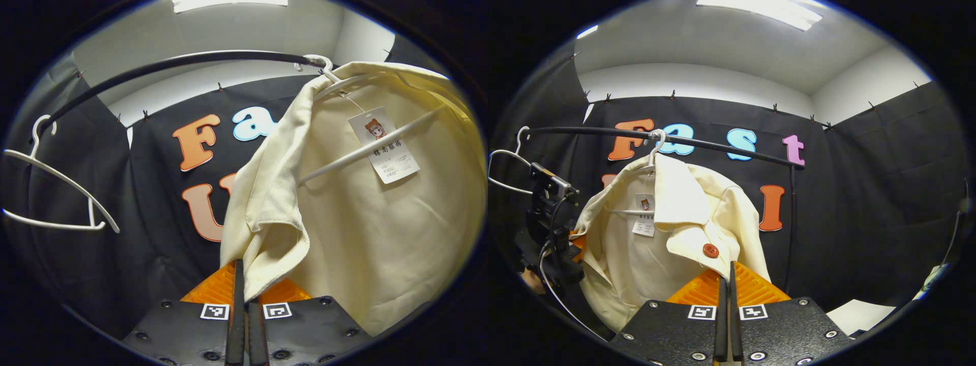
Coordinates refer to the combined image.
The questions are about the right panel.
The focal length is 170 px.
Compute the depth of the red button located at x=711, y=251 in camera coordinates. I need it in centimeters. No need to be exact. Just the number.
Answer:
13
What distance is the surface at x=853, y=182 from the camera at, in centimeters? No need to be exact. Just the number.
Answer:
104
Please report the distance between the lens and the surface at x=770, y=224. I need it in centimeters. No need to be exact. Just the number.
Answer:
104
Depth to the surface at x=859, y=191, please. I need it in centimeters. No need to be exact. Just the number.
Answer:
97
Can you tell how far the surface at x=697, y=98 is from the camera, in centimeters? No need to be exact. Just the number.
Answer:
111
